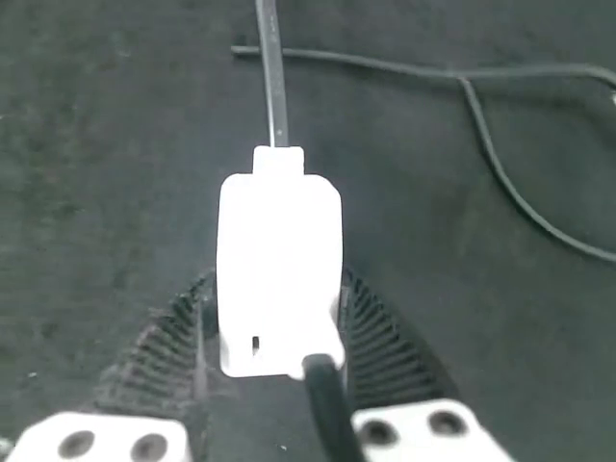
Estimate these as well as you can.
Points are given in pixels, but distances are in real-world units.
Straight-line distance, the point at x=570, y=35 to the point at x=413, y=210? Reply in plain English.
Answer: 7.6 cm or so.
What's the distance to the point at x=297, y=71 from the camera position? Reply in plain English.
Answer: The point at x=297, y=71 sits about 14.0 cm away.
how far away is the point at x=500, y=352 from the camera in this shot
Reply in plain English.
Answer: 16.8 cm.
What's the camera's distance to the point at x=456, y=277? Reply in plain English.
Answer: I'd say 16.0 cm.
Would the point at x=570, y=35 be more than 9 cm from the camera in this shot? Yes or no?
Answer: yes
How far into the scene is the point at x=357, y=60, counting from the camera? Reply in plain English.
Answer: About 14.1 cm from the camera.
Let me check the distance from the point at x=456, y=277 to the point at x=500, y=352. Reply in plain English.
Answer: About 3.6 cm, straight-line.
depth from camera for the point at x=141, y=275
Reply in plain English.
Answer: About 15.0 cm from the camera.
